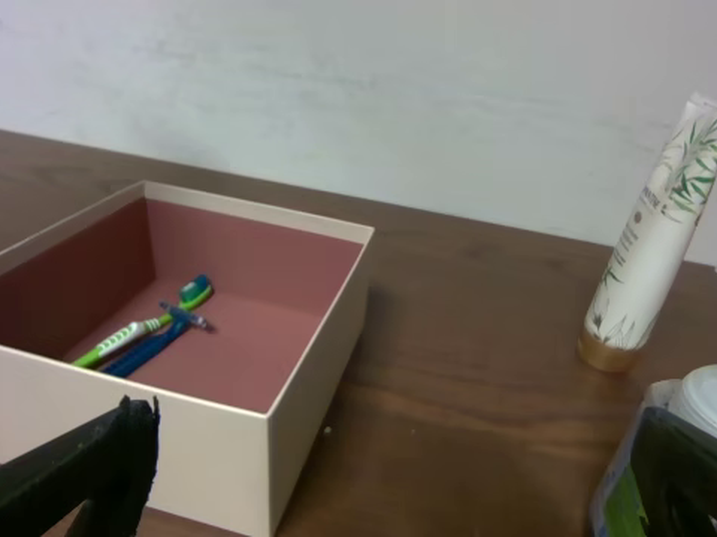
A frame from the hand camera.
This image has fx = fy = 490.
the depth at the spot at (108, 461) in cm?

about 8.2 centimeters

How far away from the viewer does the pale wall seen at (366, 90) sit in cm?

about 55.4 centimeters

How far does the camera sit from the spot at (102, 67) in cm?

about 62.9 centimeters

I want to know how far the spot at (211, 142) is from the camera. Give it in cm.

about 64.0 centimeters

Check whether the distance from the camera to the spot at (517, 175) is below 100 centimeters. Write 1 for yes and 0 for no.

1

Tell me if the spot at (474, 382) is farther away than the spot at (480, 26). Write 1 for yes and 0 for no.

0

